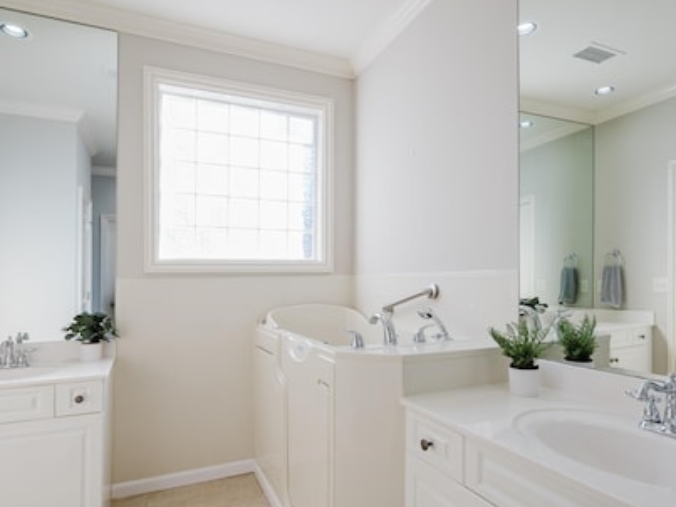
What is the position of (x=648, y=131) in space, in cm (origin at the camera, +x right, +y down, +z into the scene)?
(99, -38, 136)

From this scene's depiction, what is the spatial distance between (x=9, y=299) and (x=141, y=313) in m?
0.63

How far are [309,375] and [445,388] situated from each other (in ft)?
1.89

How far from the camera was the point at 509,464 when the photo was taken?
978mm

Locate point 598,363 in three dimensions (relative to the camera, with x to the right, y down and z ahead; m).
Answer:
(0.90, 0.38, 1.42)

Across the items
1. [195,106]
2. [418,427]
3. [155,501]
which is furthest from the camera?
[195,106]

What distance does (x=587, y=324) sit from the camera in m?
1.47

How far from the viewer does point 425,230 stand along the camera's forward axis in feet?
7.43

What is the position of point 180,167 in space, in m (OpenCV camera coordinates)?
(-0.98, -0.53, 2.76)

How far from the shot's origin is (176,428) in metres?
2.57

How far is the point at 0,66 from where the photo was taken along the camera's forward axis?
7.82 ft

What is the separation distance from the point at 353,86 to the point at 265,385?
7.04ft

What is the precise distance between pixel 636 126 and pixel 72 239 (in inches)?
106

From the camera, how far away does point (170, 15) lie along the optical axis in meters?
2.58

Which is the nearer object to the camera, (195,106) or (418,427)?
(418,427)

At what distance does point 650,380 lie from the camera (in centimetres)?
119

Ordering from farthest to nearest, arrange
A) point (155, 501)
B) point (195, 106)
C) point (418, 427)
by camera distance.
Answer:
1. point (195, 106)
2. point (155, 501)
3. point (418, 427)

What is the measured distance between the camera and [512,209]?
5.62 feet

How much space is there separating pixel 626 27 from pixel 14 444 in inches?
110

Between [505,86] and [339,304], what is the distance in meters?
1.76

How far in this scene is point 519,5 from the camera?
1.72 m
